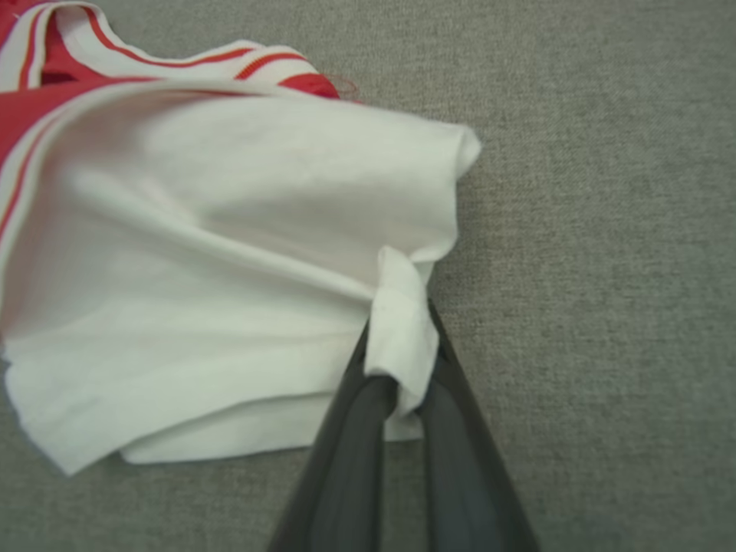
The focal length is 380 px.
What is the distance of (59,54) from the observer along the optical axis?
16.2cm

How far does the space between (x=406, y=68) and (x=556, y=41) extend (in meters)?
0.052

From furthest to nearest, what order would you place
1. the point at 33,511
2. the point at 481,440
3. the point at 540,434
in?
the point at 33,511 → the point at 540,434 → the point at 481,440

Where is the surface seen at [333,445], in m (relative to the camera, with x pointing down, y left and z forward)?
(0.027, 0.005, 0.062)

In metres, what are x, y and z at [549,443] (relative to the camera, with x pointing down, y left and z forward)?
(0.037, -0.040, 0.081)

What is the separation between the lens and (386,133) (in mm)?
76

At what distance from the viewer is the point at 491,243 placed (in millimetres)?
99

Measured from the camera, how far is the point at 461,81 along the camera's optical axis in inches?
4.85

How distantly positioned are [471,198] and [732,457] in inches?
3.28

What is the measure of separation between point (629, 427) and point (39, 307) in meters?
0.146

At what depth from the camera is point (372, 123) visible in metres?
0.077

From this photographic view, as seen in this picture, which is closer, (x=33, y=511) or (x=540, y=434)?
(x=540, y=434)

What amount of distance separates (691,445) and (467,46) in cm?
13.4

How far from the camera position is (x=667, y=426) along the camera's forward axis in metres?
0.077

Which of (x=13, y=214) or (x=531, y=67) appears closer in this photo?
(x=13, y=214)

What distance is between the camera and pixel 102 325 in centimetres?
10.4

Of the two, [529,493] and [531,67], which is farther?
[531,67]

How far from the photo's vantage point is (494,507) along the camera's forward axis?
0.165 ft

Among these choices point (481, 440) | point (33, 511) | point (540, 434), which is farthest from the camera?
point (33, 511)

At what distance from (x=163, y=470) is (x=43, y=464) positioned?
0.039 m

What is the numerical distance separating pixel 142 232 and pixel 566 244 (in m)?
0.105

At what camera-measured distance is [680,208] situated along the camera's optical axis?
0.304 ft

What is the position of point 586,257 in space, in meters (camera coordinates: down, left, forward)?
(-0.005, -0.055, 0.093)
